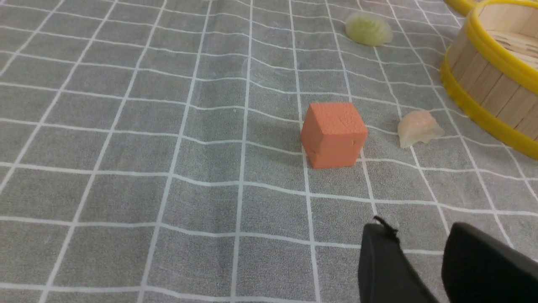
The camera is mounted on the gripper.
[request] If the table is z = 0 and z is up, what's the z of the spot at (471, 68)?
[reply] 33 mm
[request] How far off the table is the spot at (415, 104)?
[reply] 0 mm
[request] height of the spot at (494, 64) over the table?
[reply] 52 mm
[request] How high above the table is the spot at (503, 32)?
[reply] 26 mm
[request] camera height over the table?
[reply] 202 mm
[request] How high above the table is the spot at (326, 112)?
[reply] 34 mm
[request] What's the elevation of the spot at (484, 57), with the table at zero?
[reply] 50 mm
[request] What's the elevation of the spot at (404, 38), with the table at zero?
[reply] 0 mm
